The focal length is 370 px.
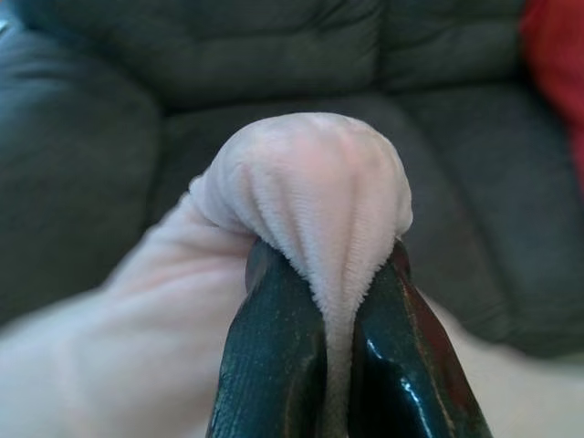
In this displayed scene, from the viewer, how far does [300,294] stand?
62mm

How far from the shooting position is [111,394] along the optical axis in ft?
0.345

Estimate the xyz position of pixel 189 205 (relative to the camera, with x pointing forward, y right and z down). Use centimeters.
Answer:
(12.6, -3.5, -0.4)

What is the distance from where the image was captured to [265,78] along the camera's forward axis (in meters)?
0.809

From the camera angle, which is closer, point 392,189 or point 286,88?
point 392,189

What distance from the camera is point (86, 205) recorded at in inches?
16.93

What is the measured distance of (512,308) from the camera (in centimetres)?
49.9

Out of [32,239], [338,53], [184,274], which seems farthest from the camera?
[338,53]

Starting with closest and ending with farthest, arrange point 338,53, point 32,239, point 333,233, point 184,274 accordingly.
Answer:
point 333,233 < point 184,274 < point 32,239 < point 338,53

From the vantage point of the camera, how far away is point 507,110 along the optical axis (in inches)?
31.76

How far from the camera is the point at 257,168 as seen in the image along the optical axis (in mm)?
74

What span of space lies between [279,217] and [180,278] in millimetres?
64

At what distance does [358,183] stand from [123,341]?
8.6 cm

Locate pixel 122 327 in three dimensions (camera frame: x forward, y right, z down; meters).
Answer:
(0.113, -0.052, 0.034)

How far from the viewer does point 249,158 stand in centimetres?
7.7

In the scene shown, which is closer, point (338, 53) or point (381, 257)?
point (381, 257)

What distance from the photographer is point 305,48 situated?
31.27 inches

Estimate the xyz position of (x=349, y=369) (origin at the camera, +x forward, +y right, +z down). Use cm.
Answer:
(6.1, 0.9, 2.5)

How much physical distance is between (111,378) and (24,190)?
38.1cm

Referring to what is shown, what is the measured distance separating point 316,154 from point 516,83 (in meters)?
1.001

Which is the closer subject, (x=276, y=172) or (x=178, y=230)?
(x=276, y=172)

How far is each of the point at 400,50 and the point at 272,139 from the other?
88.3cm

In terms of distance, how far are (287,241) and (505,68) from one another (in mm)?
1006
